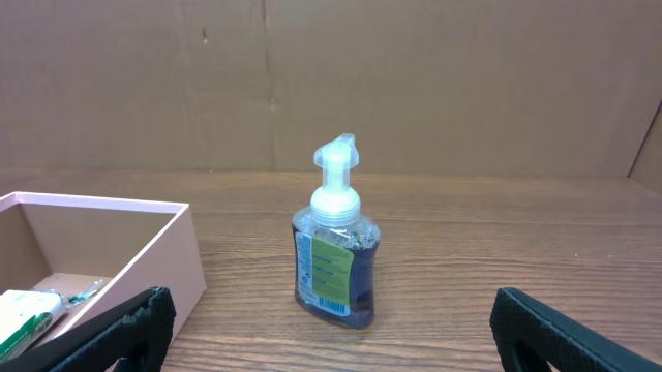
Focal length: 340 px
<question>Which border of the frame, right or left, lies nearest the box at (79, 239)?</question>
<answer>Left.</answer>
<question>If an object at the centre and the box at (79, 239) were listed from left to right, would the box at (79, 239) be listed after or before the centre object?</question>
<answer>Before.</answer>
